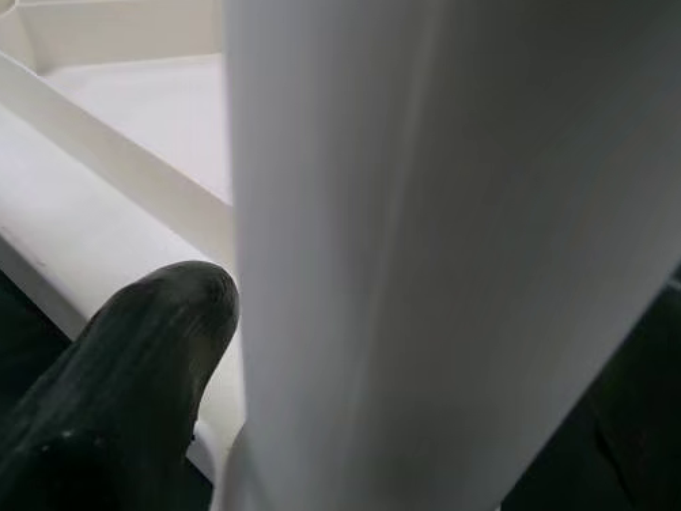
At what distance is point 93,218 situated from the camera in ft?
0.59

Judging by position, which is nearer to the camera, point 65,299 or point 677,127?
point 677,127

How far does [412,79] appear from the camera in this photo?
4.5 cm

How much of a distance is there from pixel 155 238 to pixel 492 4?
5.92 inches

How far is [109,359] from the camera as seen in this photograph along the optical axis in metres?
0.06

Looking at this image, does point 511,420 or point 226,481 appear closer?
point 511,420

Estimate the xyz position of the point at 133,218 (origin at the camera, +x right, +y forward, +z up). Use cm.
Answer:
(-6.8, 18.0, 1.3)

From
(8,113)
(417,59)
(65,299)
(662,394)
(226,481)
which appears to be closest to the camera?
(417,59)

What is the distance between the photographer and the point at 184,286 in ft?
0.26

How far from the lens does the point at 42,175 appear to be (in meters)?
0.20

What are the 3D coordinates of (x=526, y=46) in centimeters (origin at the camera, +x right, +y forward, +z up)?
(1.5, 4.2, 1.6)

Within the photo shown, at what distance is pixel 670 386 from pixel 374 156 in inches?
1.94

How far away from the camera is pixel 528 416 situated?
0.214ft

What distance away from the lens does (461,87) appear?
0.146 feet

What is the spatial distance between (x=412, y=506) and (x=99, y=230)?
143 mm

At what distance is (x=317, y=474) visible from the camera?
0.226 feet

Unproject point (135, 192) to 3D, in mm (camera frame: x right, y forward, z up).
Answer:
(-69, 184, 22)

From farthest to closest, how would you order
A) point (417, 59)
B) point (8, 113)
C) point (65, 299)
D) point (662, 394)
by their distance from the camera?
point (8, 113)
point (65, 299)
point (662, 394)
point (417, 59)

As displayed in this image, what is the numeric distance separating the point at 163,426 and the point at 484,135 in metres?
0.05

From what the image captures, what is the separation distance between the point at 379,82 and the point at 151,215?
0.15 m

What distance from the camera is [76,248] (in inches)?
6.77

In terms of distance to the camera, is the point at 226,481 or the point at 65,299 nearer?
the point at 226,481
